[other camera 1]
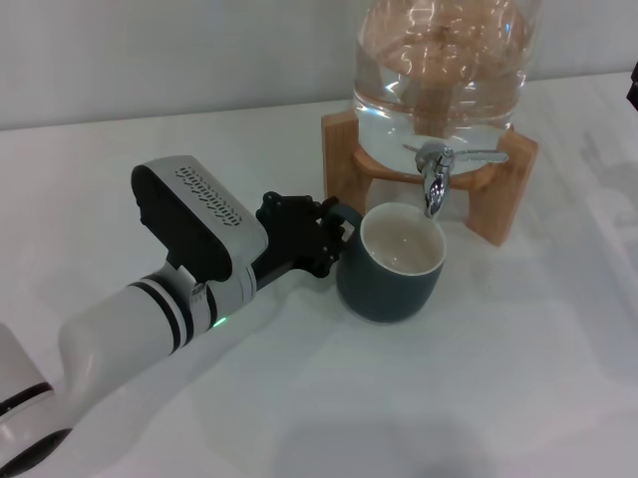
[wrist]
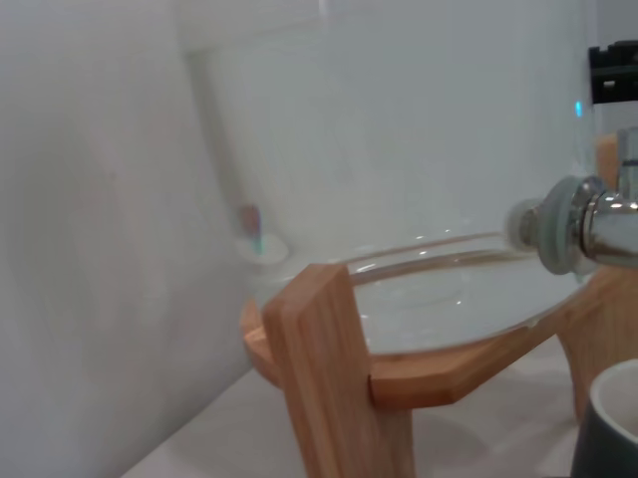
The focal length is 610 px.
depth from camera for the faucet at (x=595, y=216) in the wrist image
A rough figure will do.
0.19 meters
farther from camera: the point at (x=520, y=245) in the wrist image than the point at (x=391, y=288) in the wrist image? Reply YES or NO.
NO
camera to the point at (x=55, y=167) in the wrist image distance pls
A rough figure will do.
0.33 meters
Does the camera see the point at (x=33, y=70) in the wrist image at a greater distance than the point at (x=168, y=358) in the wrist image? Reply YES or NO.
NO
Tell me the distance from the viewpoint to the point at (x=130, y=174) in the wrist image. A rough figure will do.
0.36 meters
